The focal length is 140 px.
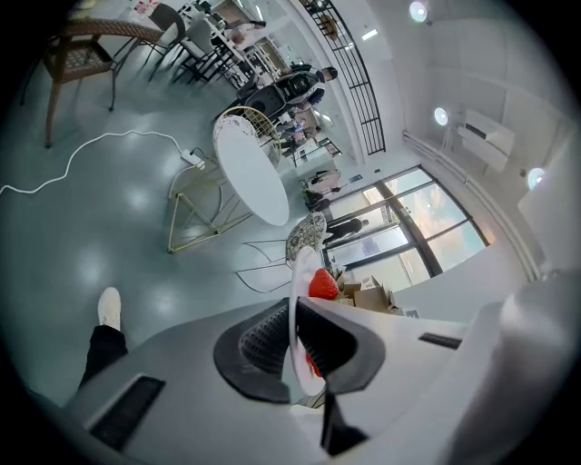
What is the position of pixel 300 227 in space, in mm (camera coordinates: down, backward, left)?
(-34, -1038, -61)

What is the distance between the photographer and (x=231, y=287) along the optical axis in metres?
0.974

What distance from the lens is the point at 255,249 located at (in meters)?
1.413

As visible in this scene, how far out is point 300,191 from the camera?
471.0cm

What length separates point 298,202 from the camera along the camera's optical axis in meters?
4.084

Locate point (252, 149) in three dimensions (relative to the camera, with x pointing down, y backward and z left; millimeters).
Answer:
(-411, -608, 199)

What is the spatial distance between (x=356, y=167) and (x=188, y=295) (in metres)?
5.915

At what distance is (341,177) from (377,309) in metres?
4.509

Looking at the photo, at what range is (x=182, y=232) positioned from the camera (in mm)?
760

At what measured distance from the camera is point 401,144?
4191 millimetres

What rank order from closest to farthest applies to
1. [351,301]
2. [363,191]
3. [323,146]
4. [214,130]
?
[214,130] < [351,301] < [363,191] < [323,146]

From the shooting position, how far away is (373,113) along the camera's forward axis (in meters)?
3.398

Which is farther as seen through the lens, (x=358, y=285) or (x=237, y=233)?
(x=358, y=285)

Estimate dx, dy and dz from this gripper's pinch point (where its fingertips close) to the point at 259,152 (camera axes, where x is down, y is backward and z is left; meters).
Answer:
(-0.485, -0.559, 0.190)

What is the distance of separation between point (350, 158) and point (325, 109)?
2291mm

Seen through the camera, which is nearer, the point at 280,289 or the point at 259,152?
the point at 259,152

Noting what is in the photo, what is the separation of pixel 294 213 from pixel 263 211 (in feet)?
9.623

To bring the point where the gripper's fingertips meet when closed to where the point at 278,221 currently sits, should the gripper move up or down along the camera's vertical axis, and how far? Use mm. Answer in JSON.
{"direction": "up", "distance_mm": 100}

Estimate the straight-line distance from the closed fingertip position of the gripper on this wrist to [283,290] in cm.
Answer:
161.1

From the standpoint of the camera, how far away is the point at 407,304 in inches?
85.67

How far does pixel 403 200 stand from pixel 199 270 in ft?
16.585

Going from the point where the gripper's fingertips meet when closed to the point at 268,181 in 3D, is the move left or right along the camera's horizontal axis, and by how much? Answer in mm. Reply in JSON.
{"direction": "left", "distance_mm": 129}

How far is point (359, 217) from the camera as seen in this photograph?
13.512 feet

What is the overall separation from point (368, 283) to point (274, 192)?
262.4 centimetres

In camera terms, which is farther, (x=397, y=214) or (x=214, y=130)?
(x=397, y=214)

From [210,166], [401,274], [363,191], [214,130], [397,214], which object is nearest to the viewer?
[214,130]

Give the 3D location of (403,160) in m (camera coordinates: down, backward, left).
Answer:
(-2.712, -4.005, -4.172)
